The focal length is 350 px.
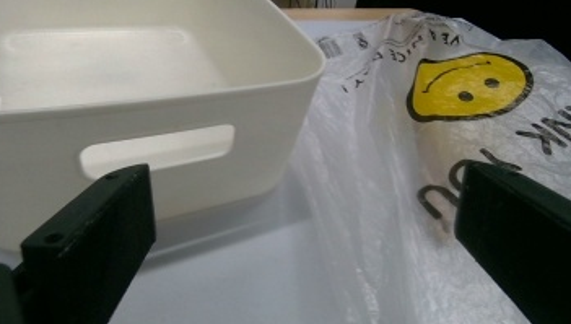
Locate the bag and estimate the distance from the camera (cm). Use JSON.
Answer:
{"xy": [428, 150], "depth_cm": 28.3}

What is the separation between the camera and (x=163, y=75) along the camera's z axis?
1.057ft

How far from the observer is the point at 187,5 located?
1.219ft

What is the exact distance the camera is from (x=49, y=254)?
0.06m

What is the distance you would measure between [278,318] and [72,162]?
12.7 cm

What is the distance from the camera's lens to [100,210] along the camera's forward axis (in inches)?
2.82

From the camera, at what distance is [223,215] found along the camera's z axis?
22.6 cm

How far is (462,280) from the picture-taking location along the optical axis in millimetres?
228

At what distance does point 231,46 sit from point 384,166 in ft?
0.56

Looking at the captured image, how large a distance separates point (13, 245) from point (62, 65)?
7.66 inches

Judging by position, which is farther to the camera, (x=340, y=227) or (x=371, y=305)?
(x=340, y=227)

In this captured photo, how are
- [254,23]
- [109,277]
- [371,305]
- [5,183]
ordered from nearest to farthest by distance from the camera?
[109,277]
[5,183]
[371,305]
[254,23]

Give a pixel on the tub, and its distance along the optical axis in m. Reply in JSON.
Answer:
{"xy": [127, 85], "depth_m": 0.300}

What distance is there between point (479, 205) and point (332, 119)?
0.24m

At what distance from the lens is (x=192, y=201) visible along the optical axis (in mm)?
206

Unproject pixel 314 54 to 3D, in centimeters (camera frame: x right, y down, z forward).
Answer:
(1.7, -6.4, 20.9)

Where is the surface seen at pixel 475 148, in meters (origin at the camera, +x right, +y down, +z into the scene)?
(0.142, -0.010, 0.269)

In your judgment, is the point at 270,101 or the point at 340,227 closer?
the point at 270,101

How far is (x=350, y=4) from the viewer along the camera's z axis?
6.056ft
